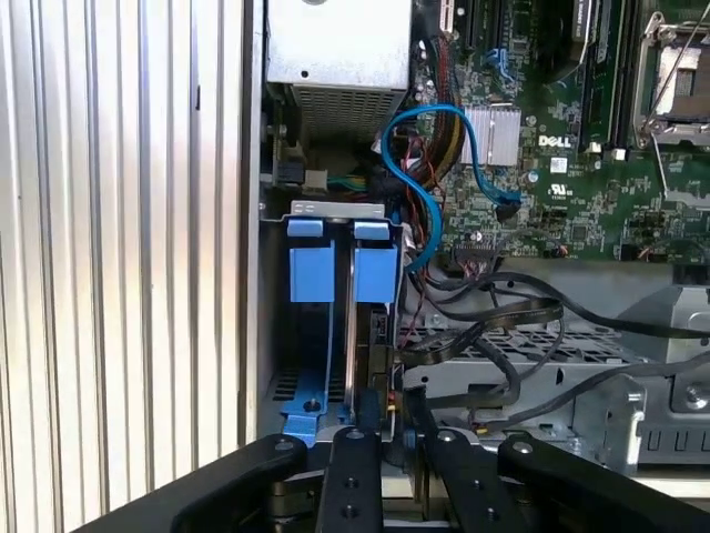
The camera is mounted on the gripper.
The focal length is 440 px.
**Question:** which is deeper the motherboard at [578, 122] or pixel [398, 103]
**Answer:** motherboard at [578, 122]

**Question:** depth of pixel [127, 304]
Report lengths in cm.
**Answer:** 35.6

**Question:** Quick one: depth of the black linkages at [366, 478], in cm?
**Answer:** 9.1

